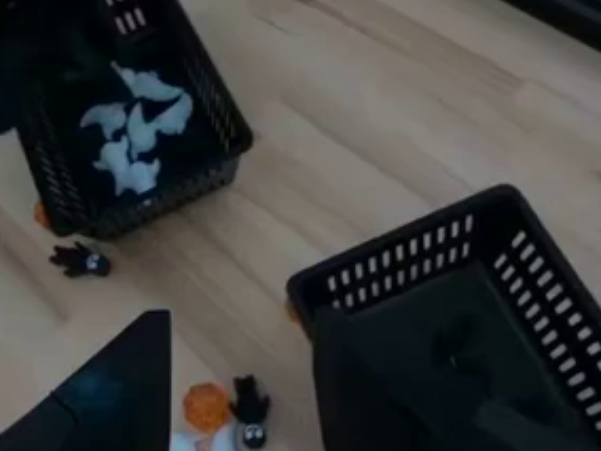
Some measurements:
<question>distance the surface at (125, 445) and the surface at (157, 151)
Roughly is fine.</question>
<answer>35 centimeters</answer>
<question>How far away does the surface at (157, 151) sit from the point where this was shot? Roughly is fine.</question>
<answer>Around 41 centimeters.</answer>
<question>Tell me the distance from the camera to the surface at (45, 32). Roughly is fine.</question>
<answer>Roughly 31 centimeters from the viewpoint.</answer>
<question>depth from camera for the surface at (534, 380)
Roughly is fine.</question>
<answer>35 centimeters or so.</answer>
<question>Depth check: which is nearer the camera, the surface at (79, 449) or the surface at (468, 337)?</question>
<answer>The surface at (79, 449).</answer>
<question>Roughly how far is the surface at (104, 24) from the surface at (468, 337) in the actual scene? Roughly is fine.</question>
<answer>roughly 25 centimeters</answer>
